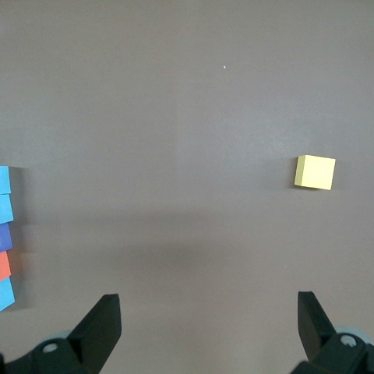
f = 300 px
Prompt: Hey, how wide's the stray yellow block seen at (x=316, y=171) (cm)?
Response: 7.7 centimeters

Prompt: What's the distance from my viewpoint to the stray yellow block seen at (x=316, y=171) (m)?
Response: 0.590 meters

